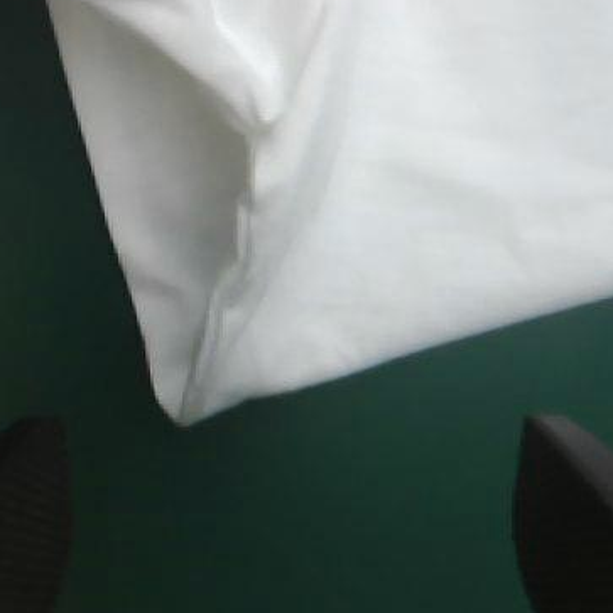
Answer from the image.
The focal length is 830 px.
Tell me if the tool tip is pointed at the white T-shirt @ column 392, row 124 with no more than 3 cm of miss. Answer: No.
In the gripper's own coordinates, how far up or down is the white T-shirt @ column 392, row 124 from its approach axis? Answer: 3.8 cm up.
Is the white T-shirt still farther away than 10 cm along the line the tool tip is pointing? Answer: No.
